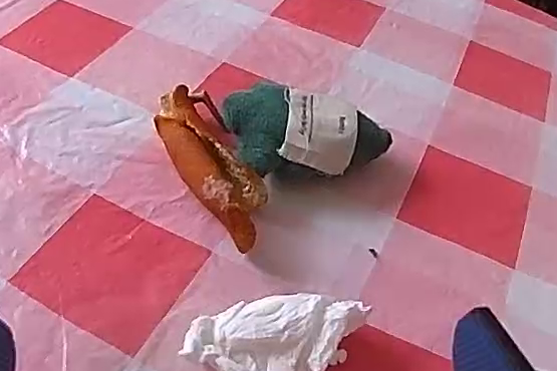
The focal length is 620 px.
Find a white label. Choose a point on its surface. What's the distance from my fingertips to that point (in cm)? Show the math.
Where the fingertips would meet: at (237, 328), depth ≈ 12.9 cm
White label: at (319, 138), depth ≈ 25.0 cm
Ahead = object depth - fingertip depth = 25.0 - 12.9 = 12.1 cm
Right of the fingertips ≈ 3.4 cm
Down from the fingertips ≈ -4.4 cm
Distance = √(ahead² + right² + down²) = √(12.1² + 3.4² + (-4.4)²) = 13.3 cm
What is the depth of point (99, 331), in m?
0.20
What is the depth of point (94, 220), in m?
0.24
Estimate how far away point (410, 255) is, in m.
0.24
